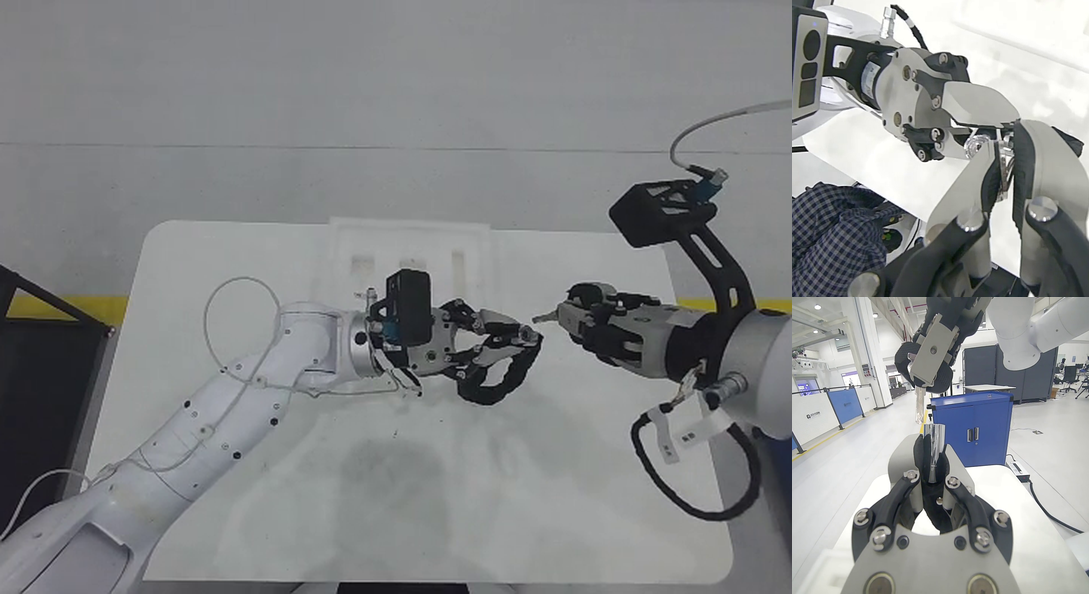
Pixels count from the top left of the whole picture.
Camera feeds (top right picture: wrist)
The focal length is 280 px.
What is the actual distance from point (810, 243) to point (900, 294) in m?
1.00

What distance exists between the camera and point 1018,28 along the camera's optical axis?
0.45m

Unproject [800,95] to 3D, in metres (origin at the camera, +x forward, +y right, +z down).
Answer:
(0.195, -0.083, -0.032)

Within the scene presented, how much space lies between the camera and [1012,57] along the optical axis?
486mm

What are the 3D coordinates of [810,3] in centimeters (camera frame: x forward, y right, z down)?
(103.3, -42.4, -47.9)

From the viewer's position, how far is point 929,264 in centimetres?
7.2

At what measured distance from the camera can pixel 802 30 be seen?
0.585 feet

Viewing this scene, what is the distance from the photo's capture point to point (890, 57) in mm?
260

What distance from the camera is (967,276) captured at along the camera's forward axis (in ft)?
0.27

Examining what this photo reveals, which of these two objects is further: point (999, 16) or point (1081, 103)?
point (999, 16)

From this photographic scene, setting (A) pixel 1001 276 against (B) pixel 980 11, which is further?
(A) pixel 1001 276

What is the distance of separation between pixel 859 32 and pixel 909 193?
0.38 m

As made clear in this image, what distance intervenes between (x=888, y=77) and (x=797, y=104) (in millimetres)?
77

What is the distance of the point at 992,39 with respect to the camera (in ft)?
1.65

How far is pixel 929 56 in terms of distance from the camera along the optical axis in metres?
0.23

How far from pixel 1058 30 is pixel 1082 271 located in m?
0.44

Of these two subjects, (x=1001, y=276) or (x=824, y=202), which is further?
(x=824, y=202)
